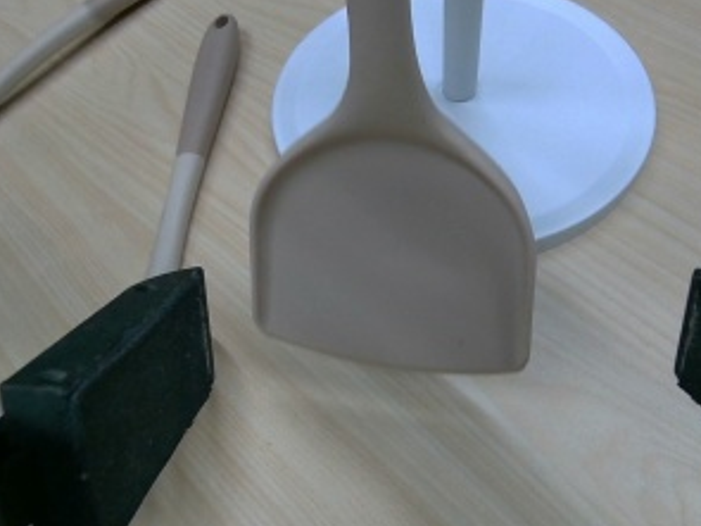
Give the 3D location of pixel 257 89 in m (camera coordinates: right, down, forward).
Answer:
(-0.055, -0.105, 0.317)

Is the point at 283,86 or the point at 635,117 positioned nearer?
the point at 635,117

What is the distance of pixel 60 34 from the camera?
0.345 m

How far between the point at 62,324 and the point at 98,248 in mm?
42

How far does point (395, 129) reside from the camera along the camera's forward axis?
13.5 cm

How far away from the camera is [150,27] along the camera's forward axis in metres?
0.361

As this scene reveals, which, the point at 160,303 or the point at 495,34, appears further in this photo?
the point at 495,34

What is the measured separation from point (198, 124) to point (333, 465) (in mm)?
193

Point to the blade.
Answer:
(393, 258)

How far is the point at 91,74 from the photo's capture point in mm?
342

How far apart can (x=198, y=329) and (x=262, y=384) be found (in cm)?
14.3

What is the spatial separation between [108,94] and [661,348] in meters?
0.337

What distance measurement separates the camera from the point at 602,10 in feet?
1.038

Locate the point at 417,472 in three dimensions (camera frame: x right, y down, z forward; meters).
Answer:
(0.026, 0.080, 0.198)

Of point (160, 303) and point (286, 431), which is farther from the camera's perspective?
point (286, 431)

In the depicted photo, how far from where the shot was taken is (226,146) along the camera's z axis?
0.970 feet

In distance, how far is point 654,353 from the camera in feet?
0.676

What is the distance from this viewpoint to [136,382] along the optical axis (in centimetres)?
7.1
